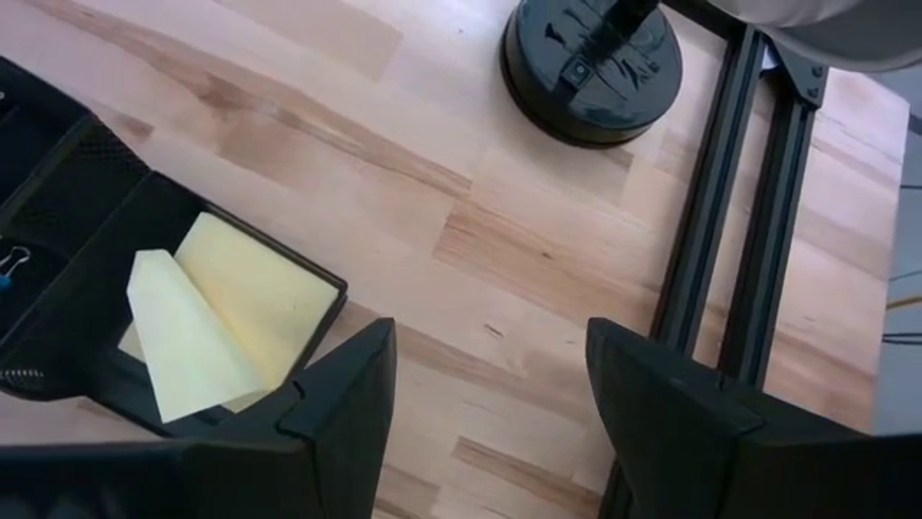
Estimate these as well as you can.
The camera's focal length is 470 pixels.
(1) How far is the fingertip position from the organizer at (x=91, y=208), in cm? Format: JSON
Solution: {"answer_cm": 18.1}
